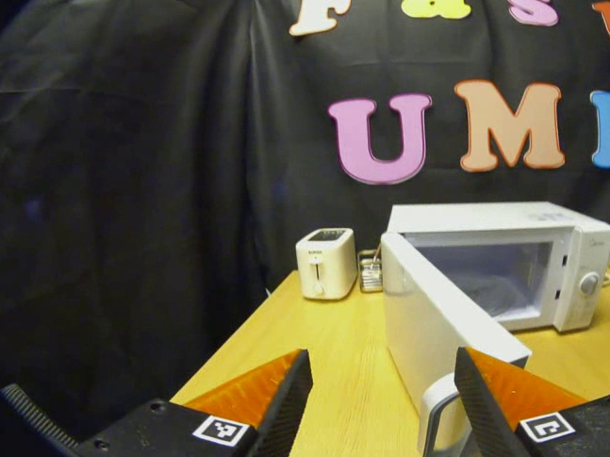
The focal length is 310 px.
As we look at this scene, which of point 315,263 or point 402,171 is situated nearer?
point 315,263

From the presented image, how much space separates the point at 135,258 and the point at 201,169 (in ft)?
1.074

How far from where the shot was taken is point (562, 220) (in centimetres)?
37.1

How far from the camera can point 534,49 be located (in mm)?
568

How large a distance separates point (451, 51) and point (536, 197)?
22.70 inches

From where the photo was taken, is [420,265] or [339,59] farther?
[339,59]

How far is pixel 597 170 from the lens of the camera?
575 millimetres

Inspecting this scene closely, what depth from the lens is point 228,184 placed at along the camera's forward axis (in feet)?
2.907

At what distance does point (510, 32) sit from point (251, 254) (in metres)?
1.190

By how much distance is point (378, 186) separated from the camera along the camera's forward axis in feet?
2.818

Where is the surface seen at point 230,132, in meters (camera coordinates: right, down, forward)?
(-0.244, -0.328, 0.876)

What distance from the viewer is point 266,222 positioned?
0.998m

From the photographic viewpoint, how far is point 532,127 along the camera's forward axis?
63.7 cm

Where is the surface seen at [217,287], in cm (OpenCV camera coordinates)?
(-25.1, 18.4, 80.7)

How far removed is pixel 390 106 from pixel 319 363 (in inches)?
30.48

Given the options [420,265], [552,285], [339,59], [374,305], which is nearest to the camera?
[420,265]

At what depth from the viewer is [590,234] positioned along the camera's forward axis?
0.311 m

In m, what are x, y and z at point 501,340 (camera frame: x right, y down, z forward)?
(0.112, 0.079, 0.140)

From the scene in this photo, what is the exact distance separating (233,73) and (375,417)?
1.052 m

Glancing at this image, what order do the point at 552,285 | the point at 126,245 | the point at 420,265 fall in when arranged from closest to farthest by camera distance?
the point at 420,265 < the point at 552,285 < the point at 126,245

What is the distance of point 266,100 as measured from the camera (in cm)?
90.8

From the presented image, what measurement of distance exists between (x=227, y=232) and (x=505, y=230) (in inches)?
28.72

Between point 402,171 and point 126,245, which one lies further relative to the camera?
point 402,171
